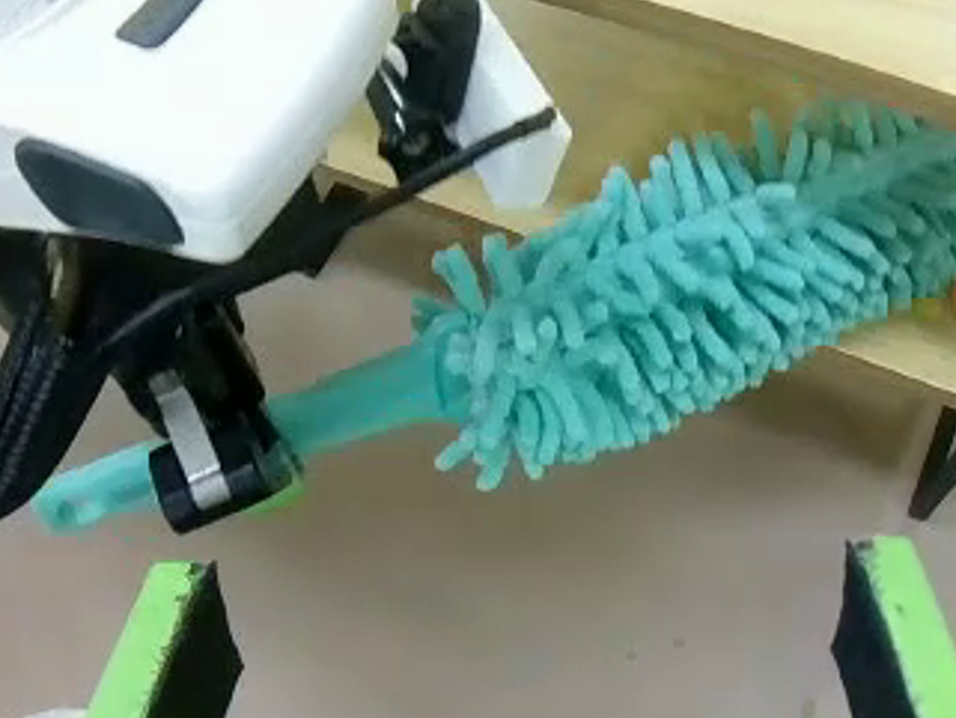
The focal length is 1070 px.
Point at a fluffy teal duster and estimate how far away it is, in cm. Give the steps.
Location: (746, 266)
Opposite edges: (605, 182), (711, 405)
Size in pixels = sqrt((711 - 605)^2 + (405 - 182)^2) = 247 px
True size: about 8.8 cm
Distance = focal length * true size / size in pixels = 1070 * 8.8 / 247 = 38.1 cm
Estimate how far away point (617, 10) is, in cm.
31.6
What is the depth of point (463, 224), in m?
0.673
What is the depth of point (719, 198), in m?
0.378
